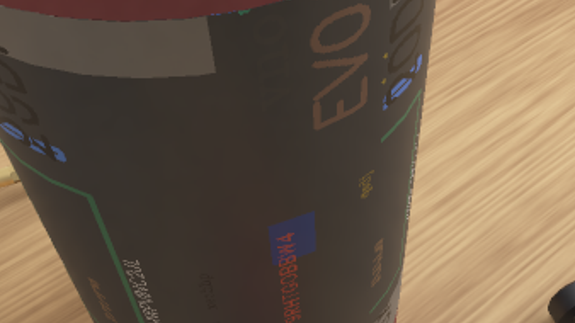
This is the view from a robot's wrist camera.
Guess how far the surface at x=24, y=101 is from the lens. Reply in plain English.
The surface at x=24, y=101 sits 8.5 centimeters from the camera.
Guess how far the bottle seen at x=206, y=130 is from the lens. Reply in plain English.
The bottle seen at x=206, y=130 sits 8.2 centimeters from the camera.
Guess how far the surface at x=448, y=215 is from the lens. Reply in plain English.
The surface at x=448, y=215 sits 19.4 centimeters from the camera.
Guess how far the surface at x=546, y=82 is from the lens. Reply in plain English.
The surface at x=546, y=82 sits 22.9 centimeters from the camera.
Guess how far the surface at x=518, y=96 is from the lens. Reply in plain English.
The surface at x=518, y=96 sits 22.6 centimeters from the camera.
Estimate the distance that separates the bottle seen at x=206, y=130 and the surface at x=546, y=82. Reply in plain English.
The distance from the bottle seen at x=206, y=130 to the surface at x=546, y=82 is 17.5 centimeters.
